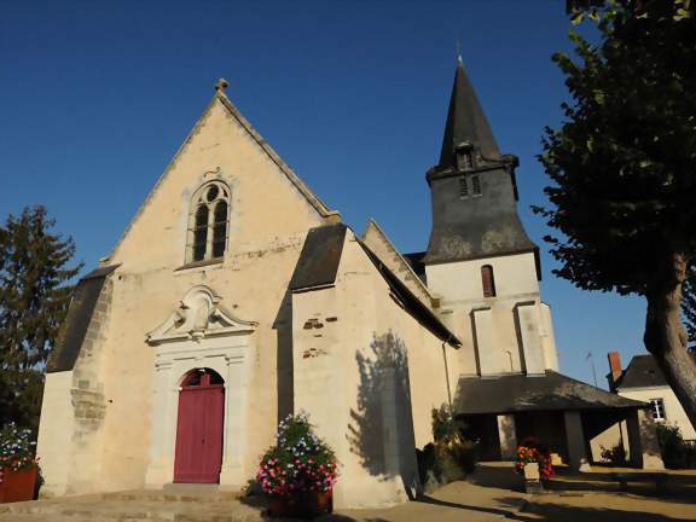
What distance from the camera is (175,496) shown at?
9.74 meters

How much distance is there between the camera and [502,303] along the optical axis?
21.2m

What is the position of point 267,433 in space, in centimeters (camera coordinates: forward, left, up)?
(1032, 159, -341)

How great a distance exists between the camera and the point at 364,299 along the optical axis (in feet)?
33.8

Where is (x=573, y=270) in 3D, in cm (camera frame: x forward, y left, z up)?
(834, -359, -14)

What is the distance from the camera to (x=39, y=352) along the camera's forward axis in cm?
2517

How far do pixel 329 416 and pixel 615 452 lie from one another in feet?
54.7

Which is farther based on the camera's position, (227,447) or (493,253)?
(493,253)

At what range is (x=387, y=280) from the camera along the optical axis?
11.9m

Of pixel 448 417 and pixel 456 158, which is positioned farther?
pixel 456 158

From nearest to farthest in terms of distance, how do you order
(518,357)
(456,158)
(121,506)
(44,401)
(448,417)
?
1. (121,506)
2. (44,401)
3. (448,417)
4. (518,357)
5. (456,158)

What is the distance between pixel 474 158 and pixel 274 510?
18843 mm

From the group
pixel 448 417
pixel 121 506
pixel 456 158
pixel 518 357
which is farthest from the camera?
pixel 456 158

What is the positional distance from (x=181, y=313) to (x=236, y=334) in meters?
1.64

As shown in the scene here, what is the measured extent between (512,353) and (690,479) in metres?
7.32

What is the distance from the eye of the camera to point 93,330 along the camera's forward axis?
12.2 meters

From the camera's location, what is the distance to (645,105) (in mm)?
5973

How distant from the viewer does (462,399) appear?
1906 cm

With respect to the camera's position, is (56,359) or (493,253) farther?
(493,253)

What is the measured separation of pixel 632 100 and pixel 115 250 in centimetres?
1210

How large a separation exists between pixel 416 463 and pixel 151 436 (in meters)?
5.69

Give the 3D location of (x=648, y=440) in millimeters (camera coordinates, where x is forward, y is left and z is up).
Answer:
(17343, -9923, -5932)

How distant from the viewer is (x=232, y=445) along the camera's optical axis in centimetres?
1037
